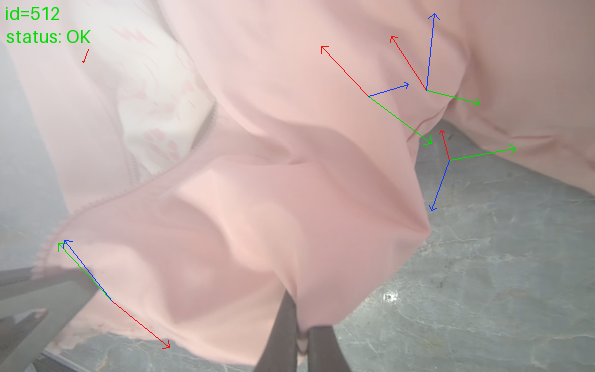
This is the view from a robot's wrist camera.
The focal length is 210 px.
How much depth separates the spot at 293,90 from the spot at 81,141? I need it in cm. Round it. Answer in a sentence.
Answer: The extra depth of the spot at 81,141 over the spot at 293,90 is 7cm.
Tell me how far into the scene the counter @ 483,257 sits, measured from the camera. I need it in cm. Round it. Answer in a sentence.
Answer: The counter @ 483,257 has a depth from the camera of 17cm.
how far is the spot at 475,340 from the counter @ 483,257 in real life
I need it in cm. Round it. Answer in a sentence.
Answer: A string stretched from the counter @ 483,257 to the spot at 475,340 would measure 7cm.
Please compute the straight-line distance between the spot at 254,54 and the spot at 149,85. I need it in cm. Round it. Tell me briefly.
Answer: Straight-line distance, the spot at 254,54 to the spot at 149,85: 12cm.
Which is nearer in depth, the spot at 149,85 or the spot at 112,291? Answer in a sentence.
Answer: Between the spot at 149,85 and the spot at 112,291, the one more in the foreground is the spot at 112,291.
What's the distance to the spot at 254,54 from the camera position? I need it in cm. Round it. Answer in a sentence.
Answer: Along the camera's viewing axis, the spot at 254,54 is 13cm out.
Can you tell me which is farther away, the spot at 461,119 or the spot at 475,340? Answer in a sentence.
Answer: Between the spot at 461,119 and the spot at 475,340, the one lying at greater depth is the spot at 475,340.
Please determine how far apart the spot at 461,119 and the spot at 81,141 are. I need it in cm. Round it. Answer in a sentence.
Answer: From the spot at 461,119 to the spot at 81,141 it is 33cm.
